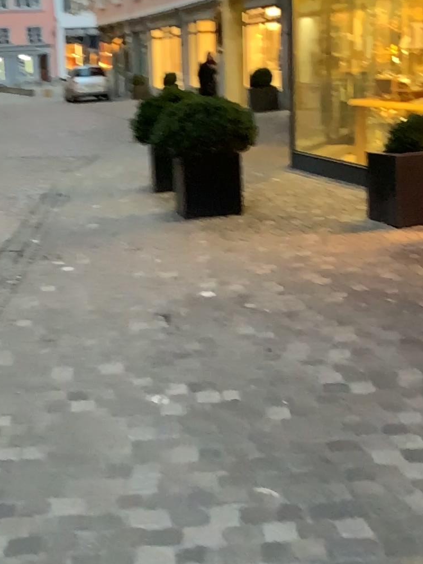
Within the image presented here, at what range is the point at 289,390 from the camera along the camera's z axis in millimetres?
3470

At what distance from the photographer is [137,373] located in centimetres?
372

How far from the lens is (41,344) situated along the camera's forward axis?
415 centimetres

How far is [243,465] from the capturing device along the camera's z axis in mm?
2849

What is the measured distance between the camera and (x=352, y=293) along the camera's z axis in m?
4.75

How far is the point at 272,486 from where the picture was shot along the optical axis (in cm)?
271

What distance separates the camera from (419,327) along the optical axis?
4153mm

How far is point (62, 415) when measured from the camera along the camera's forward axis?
3303 mm

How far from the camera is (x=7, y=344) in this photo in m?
4.17
